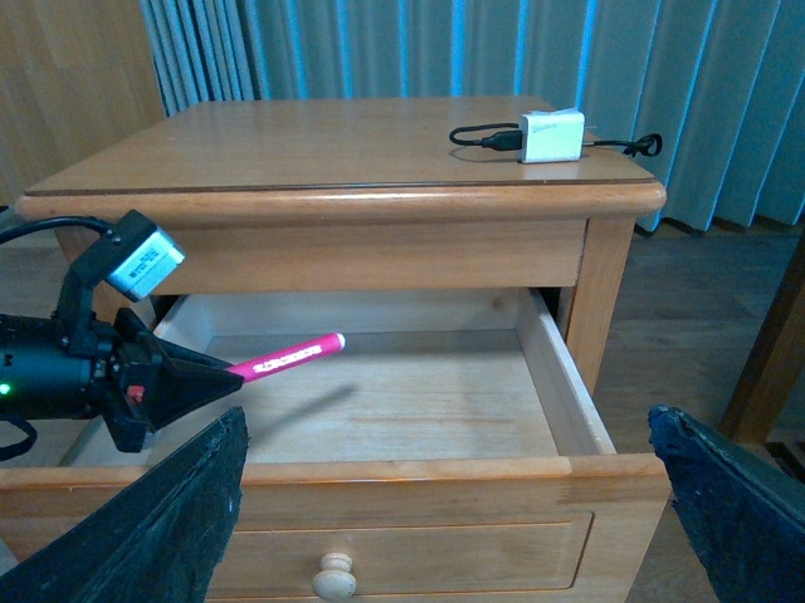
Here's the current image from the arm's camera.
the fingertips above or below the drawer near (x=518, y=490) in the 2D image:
above
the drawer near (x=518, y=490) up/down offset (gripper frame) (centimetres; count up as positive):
-14.2
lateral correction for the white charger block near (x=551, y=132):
right
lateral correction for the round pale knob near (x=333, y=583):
left
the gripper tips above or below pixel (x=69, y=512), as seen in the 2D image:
above
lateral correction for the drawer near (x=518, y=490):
right
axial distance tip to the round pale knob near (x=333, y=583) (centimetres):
8.6
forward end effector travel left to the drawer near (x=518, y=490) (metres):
0.101
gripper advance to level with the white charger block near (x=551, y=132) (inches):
13.4
